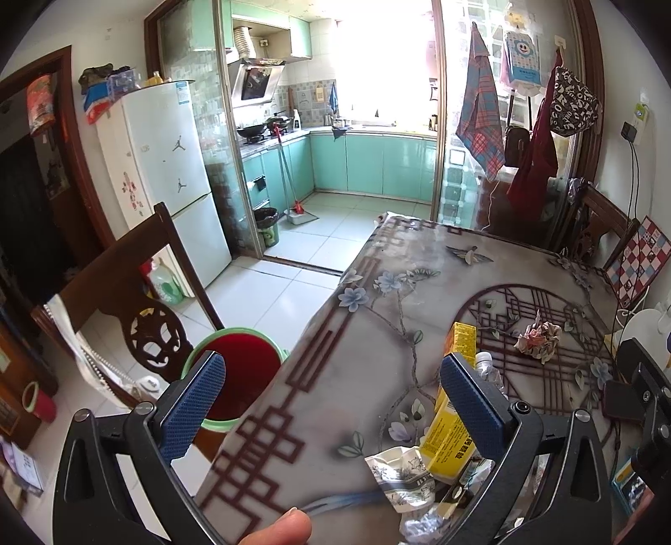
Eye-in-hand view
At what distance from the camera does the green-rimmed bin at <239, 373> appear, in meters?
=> The depth is 0.62 meters.
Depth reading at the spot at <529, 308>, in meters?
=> Looks like 0.43 meters.
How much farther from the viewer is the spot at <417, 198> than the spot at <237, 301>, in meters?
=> The spot at <417, 198> is farther by 0.95 meters.
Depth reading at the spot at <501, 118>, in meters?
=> The camera is 0.75 meters from the spot at <501, 118>.
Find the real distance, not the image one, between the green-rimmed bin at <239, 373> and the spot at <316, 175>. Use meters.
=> My estimate is 2.67 meters.
